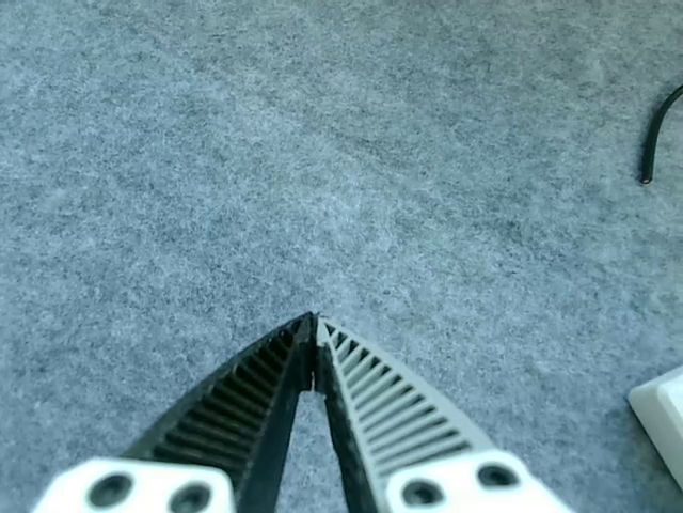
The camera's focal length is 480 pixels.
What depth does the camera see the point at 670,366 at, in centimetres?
Around 17.5 cm.
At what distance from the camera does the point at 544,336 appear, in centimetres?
Around 17.7 cm.
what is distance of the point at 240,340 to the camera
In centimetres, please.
Around 17.0 cm.
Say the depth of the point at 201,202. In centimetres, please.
Around 18.9 cm.
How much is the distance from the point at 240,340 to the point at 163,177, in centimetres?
Around 7.3 cm.
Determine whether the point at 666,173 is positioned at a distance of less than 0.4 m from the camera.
Yes.
